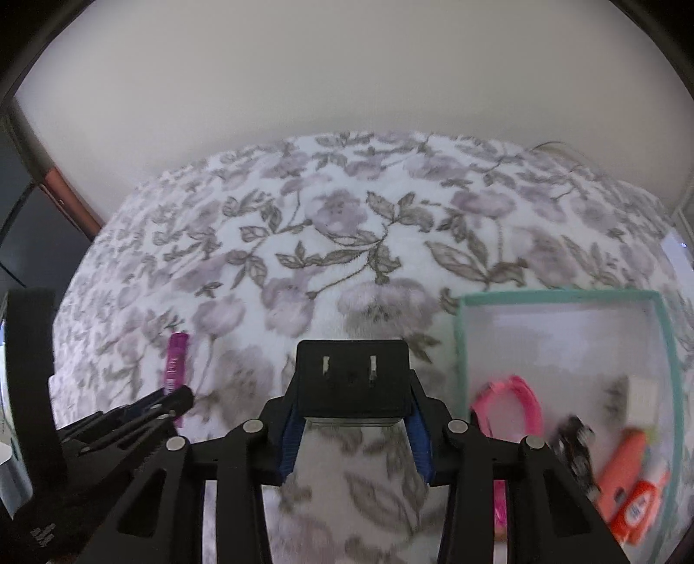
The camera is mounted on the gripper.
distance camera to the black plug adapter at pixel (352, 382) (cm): 8
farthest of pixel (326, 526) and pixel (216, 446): pixel (326, 526)
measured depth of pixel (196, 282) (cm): 27
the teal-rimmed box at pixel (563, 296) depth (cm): 16
